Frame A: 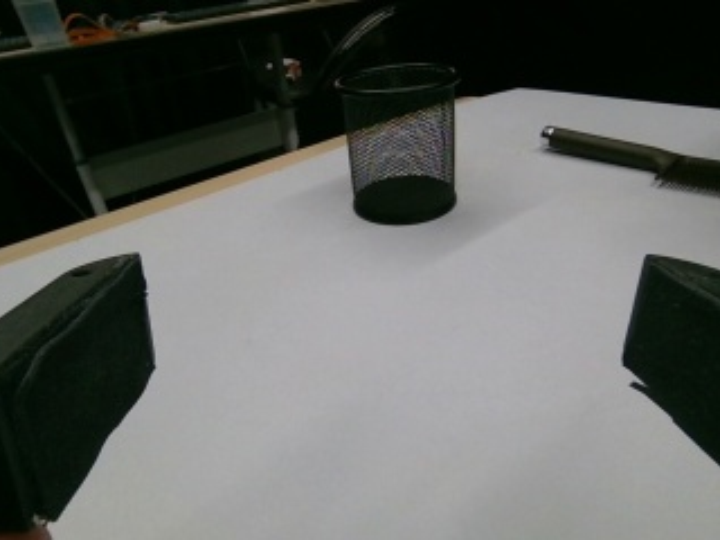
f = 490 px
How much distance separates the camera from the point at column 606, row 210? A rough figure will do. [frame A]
36 centimetres
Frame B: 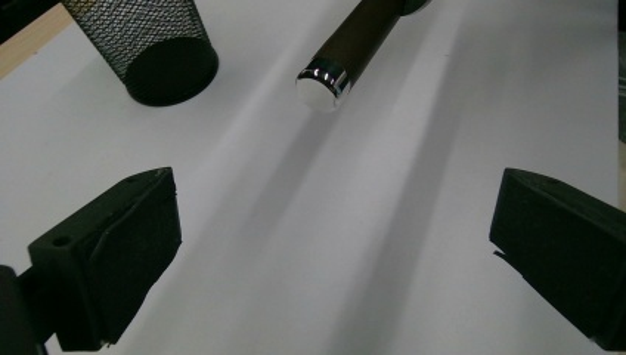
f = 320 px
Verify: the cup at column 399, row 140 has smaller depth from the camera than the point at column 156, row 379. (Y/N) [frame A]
N
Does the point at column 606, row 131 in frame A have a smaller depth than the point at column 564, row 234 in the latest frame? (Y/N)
N
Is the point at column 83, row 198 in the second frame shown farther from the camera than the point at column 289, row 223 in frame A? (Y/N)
N
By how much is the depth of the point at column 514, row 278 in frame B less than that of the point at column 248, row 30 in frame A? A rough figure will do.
96 centimetres
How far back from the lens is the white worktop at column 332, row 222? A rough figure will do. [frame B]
20 centimetres
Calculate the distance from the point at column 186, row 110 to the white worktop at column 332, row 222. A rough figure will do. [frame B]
15 centimetres
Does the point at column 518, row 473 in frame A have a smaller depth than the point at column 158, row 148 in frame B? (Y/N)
Y
